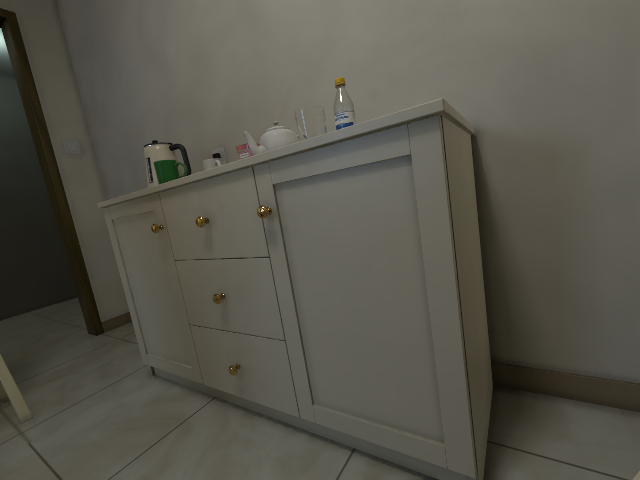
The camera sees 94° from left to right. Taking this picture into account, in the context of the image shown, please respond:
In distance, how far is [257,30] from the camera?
3.924ft

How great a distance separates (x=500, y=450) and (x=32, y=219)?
4.436m

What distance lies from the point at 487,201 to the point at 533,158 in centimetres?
15.5

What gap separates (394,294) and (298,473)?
551mm

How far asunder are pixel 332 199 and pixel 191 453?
34.36 inches

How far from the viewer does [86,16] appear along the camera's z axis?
1844mm

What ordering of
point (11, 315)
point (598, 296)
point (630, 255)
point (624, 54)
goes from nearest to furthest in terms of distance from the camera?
point (624, 54), point (630, 255), point (598, 296), point (11, 315)

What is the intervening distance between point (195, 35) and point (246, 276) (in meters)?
1.228

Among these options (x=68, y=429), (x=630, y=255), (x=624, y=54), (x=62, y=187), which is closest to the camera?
(x=624, y=54)

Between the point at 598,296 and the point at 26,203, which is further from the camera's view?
the point at 26,203

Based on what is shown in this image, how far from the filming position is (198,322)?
105.7cm

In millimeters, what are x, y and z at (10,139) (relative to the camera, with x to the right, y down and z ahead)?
(-3262, -1059, 3144)

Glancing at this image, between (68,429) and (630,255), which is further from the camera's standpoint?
(68,429)

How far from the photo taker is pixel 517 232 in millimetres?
861

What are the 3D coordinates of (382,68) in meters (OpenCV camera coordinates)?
(0.203, -0.557, 0.969)

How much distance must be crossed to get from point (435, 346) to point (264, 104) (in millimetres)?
1119

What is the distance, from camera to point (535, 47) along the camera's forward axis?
0.759m

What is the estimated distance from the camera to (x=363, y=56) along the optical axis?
0.993m

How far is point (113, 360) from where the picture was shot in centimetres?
163.8

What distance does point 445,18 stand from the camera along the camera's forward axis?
2.786 ft

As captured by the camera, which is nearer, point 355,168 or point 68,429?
point 355,168

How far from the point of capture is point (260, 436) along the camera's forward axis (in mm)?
920

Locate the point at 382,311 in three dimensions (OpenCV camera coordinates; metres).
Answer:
(0.138, 0.158, 0.661)
